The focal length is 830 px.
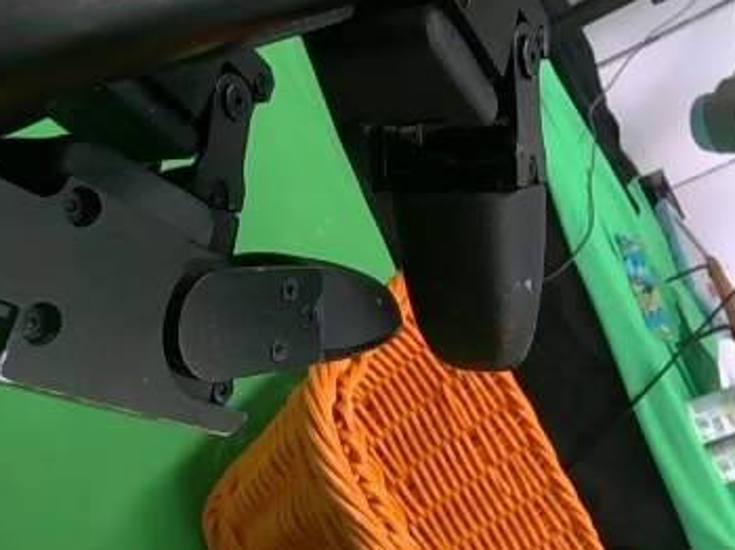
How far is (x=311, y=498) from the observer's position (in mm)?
262

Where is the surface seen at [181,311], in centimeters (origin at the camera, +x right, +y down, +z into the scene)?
(-2.2, 0.4, 9.9)

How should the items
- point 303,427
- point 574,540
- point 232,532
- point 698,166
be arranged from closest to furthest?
point 303,427 < point 232,532 < point 574,540 < point 698,166

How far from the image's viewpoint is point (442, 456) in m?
0.420

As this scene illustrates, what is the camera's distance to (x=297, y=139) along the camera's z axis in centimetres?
50.7

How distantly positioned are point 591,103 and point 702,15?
686 mm

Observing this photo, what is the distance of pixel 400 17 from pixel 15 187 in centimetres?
5.2

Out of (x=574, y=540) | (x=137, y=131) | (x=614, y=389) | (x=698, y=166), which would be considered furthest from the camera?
(x=698, y=166)

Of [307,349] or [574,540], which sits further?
[574,540]

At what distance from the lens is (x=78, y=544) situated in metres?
0.266

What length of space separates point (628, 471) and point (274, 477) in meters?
0.738

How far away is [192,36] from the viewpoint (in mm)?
63

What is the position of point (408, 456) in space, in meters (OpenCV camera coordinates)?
(0.021, 0.090, 0.420)

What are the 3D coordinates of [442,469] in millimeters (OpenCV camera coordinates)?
(38, 97, 421)

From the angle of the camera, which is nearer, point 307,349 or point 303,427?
point 307,349

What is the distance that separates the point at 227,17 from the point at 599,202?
928mm

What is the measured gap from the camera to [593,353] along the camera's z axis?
90.3cm

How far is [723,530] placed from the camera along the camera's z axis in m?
0.890

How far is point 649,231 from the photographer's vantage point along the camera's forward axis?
134.8 centimetres

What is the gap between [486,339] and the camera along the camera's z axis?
14.3 cm

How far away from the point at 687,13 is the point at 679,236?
1.556 ft

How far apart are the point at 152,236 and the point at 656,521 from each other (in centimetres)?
94.8

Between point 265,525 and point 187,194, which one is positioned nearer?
point 187,194
